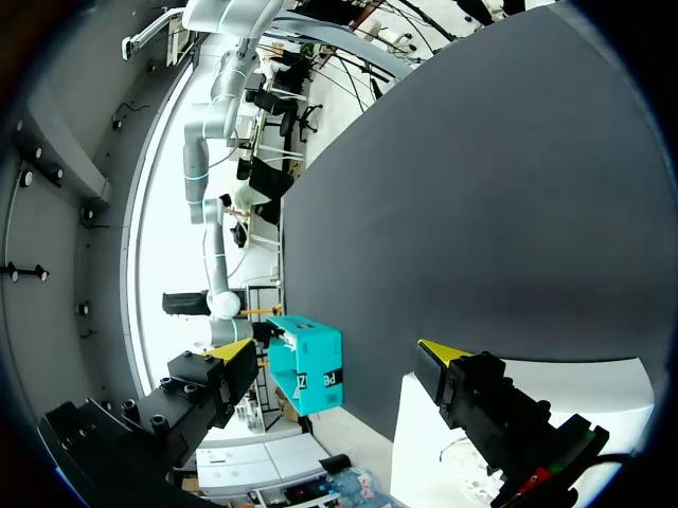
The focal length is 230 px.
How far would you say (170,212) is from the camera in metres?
2.640

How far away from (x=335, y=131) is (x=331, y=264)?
2.170m

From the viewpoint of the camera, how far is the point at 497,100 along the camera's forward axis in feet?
0.814

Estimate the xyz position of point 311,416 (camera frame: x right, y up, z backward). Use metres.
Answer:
(-0.384, -2.403, -2.802)

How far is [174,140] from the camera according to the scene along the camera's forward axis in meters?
2.647

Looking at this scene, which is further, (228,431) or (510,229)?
(228,431)

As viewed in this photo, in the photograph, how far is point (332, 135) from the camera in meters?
2.373

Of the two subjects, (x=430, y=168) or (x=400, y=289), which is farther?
(x=400, y=289)

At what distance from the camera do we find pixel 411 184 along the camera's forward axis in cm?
45.8

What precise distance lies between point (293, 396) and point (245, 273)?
2.773 m

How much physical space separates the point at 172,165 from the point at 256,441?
14.943 feet

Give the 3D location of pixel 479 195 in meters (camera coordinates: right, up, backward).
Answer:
(0.245, 0.111, -0.318)

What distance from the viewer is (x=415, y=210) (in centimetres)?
45.0

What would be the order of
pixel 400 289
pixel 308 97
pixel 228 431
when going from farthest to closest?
pixel 308 97 → pixel 228 431 → pixel 400 289

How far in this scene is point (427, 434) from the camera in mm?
224

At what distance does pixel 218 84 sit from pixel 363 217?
65.0 centimetres

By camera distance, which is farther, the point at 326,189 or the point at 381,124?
the point at 326,189

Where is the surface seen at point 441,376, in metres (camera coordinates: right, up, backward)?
(0.046, -0.051, -0.081)

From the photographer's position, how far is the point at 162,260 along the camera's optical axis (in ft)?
8.382

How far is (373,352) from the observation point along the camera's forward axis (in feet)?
1.825

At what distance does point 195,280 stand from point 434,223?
3.318 m

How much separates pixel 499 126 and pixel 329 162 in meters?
0.631

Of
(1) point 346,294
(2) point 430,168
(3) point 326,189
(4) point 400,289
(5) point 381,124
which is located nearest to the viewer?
(2) point 430,168
